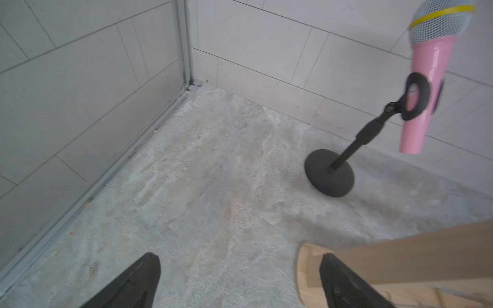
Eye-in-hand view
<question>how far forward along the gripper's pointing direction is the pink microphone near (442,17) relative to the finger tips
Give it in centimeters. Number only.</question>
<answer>17.0</answer>
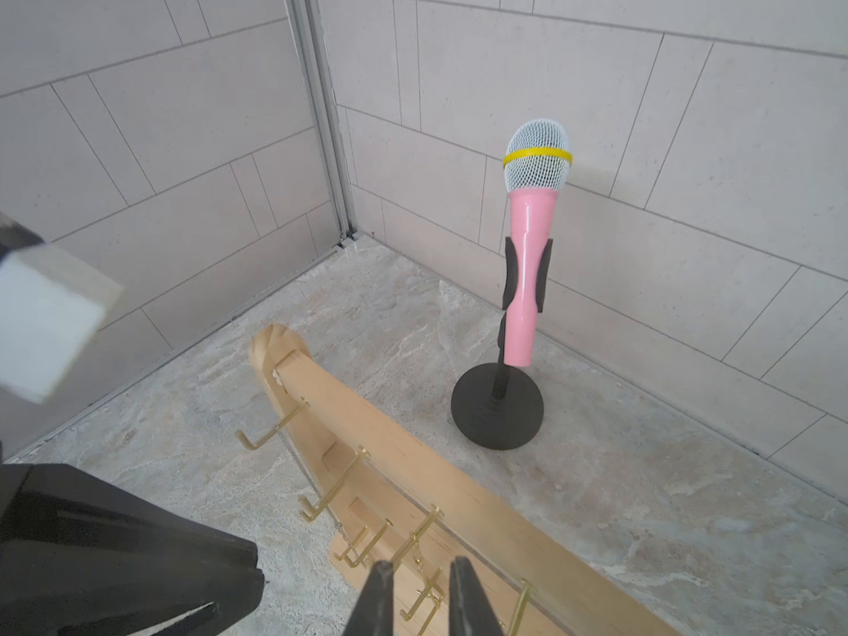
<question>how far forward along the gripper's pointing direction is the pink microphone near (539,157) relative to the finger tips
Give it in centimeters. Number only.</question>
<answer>24.9</answer>
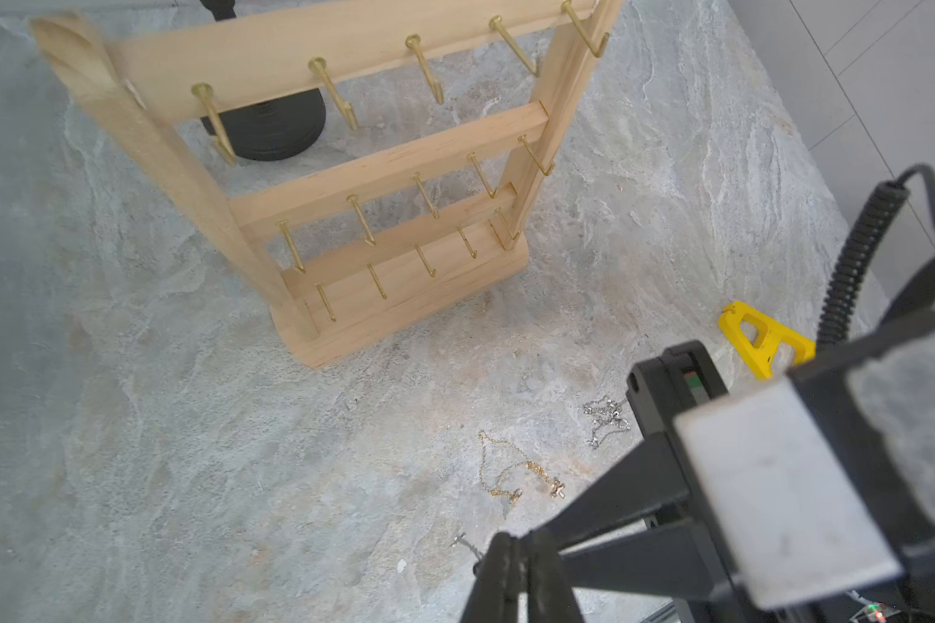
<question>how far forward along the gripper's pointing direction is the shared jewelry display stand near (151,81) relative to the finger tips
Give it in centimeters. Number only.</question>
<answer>8.5</answer>
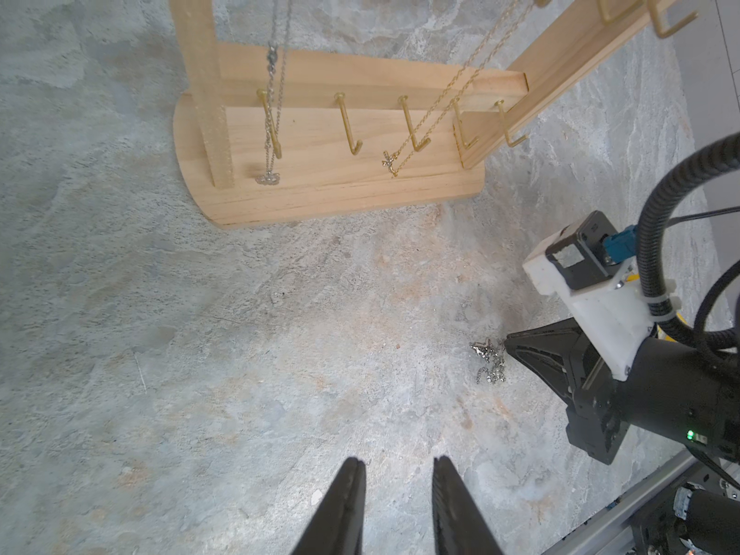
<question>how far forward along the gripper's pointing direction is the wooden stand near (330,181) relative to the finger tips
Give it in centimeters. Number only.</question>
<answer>18.1</answer>
